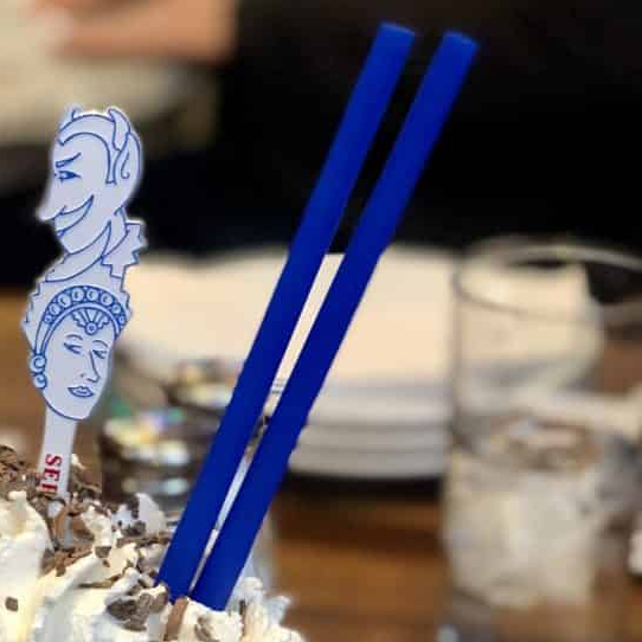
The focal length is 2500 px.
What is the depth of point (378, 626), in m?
0.908
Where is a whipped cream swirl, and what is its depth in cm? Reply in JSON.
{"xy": [25, 635], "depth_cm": 57.4}
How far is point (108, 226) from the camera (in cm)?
56.0
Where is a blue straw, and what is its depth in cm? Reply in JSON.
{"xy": [338, 314], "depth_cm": 56.6}
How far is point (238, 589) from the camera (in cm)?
60.6
